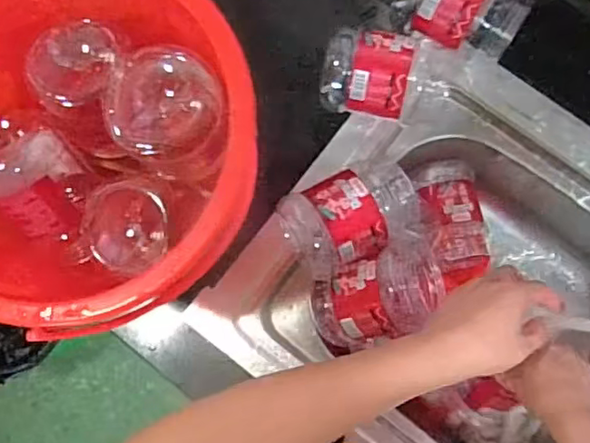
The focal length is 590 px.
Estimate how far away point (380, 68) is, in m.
0.588
